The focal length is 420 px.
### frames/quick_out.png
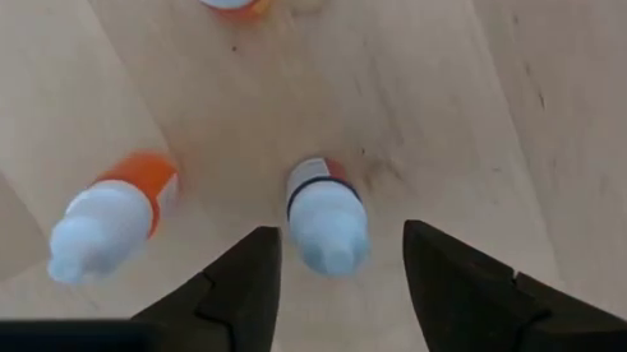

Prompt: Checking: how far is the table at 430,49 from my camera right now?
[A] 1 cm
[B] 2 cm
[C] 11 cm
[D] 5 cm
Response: [C] 11 cm

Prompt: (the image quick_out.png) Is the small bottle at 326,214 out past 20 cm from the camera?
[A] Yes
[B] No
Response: [B] No

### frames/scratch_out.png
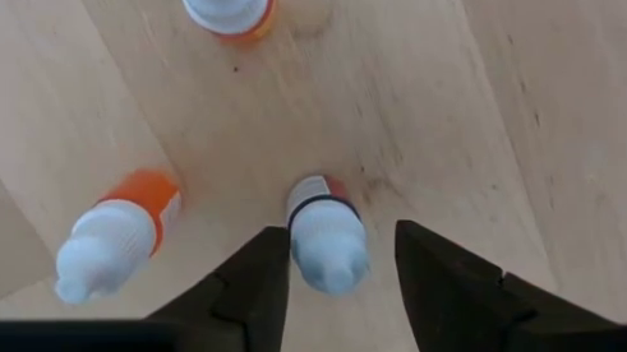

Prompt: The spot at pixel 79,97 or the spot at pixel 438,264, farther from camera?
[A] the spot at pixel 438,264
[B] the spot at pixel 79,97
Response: [B] the spot at pixel 79,97

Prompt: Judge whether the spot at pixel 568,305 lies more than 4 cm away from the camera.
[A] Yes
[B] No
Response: [A] Yes

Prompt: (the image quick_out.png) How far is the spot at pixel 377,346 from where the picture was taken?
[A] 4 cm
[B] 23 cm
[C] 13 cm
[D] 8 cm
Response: [C] 13 cm

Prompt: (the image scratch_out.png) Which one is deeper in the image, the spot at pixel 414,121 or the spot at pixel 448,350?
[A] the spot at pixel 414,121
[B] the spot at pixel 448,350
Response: [A] the spot at pixel 414,121

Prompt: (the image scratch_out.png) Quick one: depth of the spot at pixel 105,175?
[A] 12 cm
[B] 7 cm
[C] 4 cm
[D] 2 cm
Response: [A] 12 cm

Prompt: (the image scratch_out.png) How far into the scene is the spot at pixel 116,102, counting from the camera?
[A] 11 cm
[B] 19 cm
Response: [A] 11 cm

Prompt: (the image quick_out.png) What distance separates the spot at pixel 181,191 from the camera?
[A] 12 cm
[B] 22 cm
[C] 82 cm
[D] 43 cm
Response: [A] 12 cm

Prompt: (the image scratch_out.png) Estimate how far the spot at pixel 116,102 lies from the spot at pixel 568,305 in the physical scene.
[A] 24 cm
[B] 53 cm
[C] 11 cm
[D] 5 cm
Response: [C] 11 cm

